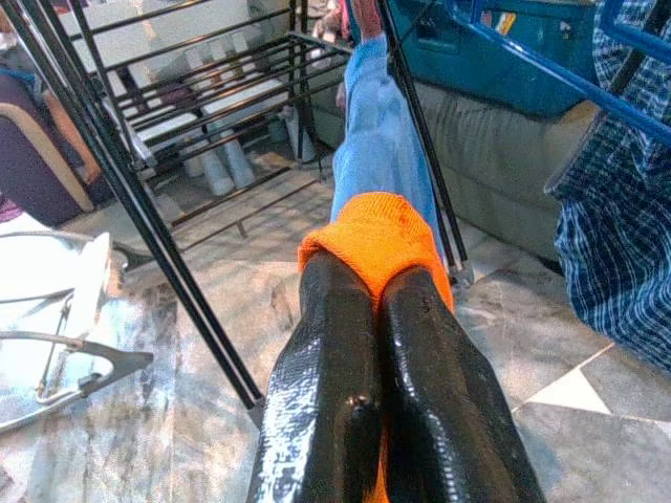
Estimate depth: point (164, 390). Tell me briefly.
Looks like 94.7 cm.

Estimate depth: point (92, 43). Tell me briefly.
Looks like 42.7 cm.

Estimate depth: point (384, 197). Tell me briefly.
Looks like 9.6 cm.

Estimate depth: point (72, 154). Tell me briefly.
Looks like 135.8 cm.

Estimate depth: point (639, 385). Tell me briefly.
Looks like 81.5 cm.

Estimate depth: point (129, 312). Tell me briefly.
Looks like 112.5 cm.

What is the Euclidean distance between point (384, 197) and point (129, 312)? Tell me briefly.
118.8 cm or so.

